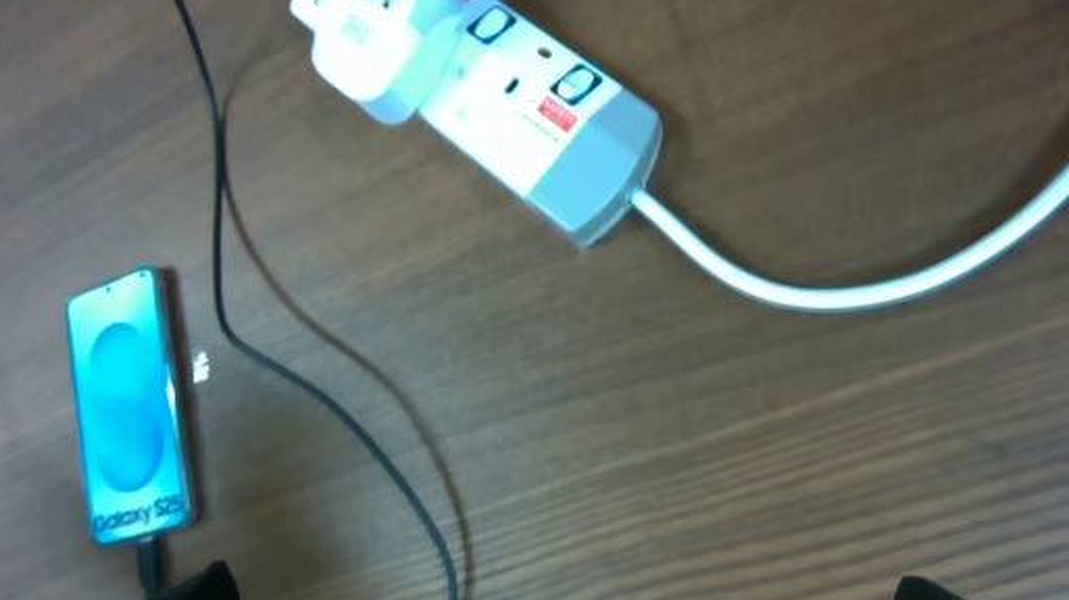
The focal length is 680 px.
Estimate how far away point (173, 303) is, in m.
0.38
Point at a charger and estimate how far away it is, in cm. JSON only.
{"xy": [428, 51], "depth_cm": 29.6}
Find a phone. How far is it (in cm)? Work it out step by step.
Pixel: (132, 386)
Endpoints: (118, 280), (146, 537)
Span in the image = √((146 − 118)² + (537 − 280)²) = 259 px
Actual span ≈ 14.3 cm
Distance from the camera = focal length × actual span ÷ span in the image = 680 × 14.3 ÷ 259 = 37.5 cm
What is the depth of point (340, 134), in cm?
35.6
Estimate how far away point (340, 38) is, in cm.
29.4
